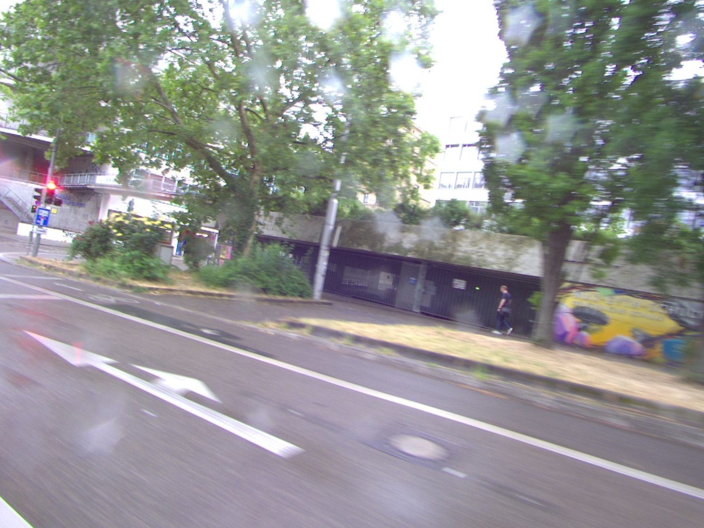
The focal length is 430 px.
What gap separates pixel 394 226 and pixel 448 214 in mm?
2938

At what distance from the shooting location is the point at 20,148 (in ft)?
152

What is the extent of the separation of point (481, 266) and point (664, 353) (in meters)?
7.01

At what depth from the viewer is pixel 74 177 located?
1826 inches

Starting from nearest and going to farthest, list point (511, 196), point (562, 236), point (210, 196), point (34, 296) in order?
point (34, 296) < point (562, 236) < point (511, 196) < point (210, 196)

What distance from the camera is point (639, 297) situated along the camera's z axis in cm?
1488

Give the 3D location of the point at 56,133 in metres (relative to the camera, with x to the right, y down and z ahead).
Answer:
(-12.19, -5.15, 18.06)

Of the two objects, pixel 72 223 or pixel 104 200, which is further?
pixel 72 223

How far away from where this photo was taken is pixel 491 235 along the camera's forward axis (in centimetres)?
1867

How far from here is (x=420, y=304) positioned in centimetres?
2151

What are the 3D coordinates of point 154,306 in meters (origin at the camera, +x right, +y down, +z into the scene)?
(-4.69, 0.99, 10.30)

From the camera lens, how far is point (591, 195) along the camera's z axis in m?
8.45

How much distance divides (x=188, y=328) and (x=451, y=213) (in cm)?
1503

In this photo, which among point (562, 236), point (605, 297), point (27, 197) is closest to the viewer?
point (562, 236)

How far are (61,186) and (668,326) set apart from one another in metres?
47.0

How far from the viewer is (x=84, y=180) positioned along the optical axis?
37634 mm

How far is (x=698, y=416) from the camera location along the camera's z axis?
5.86 metres

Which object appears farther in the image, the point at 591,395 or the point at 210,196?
the point at 210,196

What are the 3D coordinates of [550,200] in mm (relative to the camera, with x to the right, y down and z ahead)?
(3916, -1204, 8596)

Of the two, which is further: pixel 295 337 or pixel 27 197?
pixel 27 197

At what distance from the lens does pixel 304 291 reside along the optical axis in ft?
58.2

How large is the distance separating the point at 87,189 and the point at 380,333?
38314 mm

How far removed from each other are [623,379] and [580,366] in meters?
0.73
